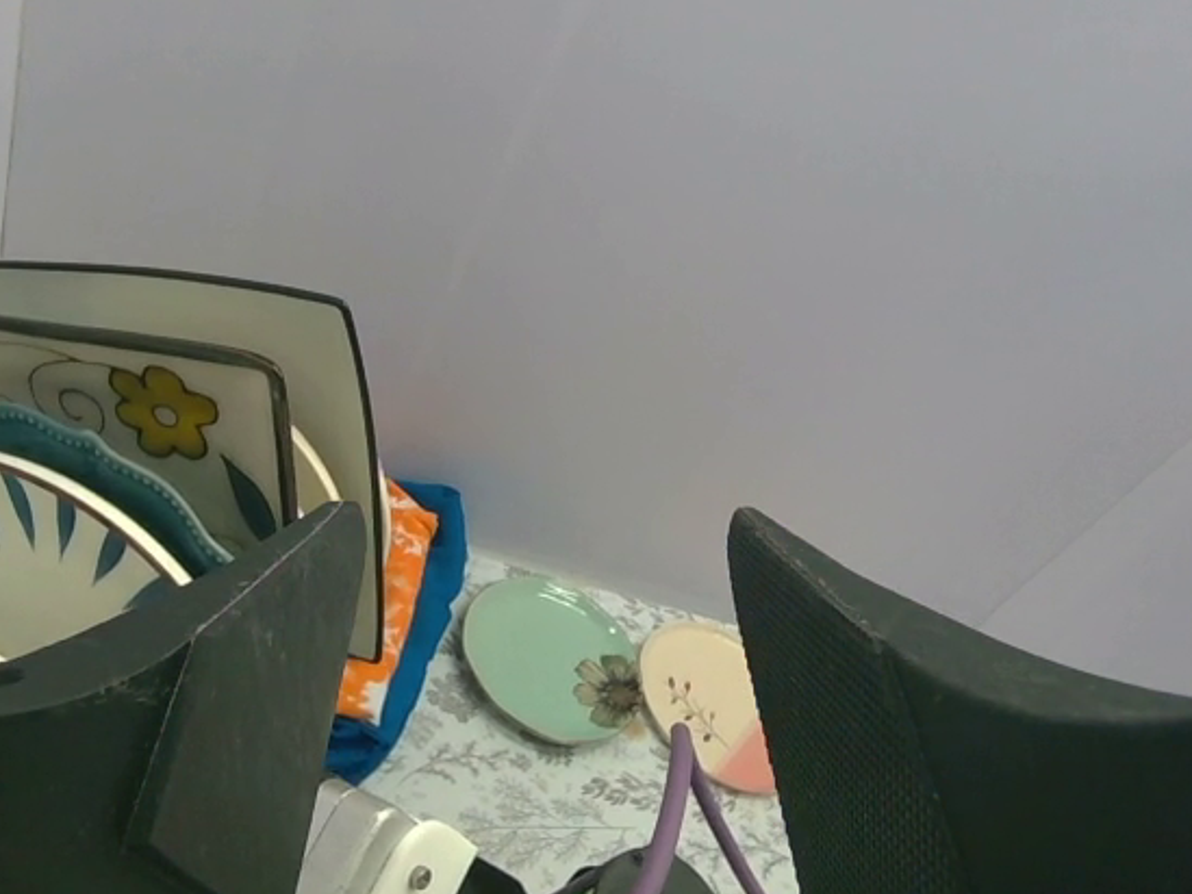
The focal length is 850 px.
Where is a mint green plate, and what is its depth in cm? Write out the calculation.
Pixel: (548, 654)
Edge pixels: (482, 591), (620, 729)
Span in the image = sqrt((620 - 482)^2 + (729 - 591)^2) = 195 px
True span ≈ 19.3 cm
Distance from the camera = focal length * true span / span in the image = 850 * 19.3 / 195 = 84.1 cm
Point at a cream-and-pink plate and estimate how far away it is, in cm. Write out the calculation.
Pixel: (698, 684)
Edge pixels: (682, 624), (719, 783)
Span in the image = sqrt((719 - 682)^2 + (783 - 624)^2) = 163 px
True span ≈ 18.7 cm
Distance from the camera = focal length * true span / span in the image = 850 * 18.7 / 163 = 97.5 cm
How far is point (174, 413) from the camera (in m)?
0.344
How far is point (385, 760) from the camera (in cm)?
71.2
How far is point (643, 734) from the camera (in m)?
0.853
